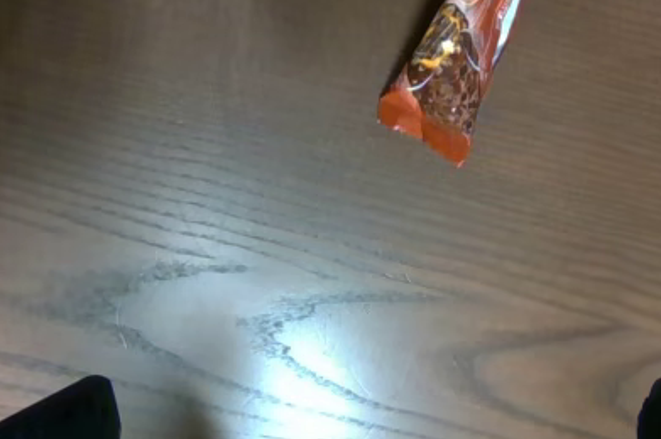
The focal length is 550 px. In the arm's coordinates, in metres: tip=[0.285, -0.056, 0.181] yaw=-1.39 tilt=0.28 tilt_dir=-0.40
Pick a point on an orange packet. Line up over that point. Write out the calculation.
Orange packet: at (430, 102)
Going straight down, the gripper lands at: (315, 198)
Error right in the image ≈ 0.052 m
Error up in the image ≈ 0.050 m
Image right, in the arm's axes = (cos(yaw), sin(yaw)) = (cos(-1.39), sin(-1.39)) = (0.180, -0.984)
Image up, in the arm's axes = (-sin(yaw), cos(yaw)) = (0.984, 0.180)
Move = error right × image right + error up × image up = 0.052 × (0.180, -0.984) + 0.050 × (0.984, 0.180) = (0.059, -0.042) m
New position = tip + move = (0.285, -0.056) + (0.059, -0.042) = (0.344, -0.098) m
Length of the move = √(0.059² + (-0.042)²) = 0.072 m
Lined up already (within 0.02 m)? 0.072 ≥ 0.02, so no
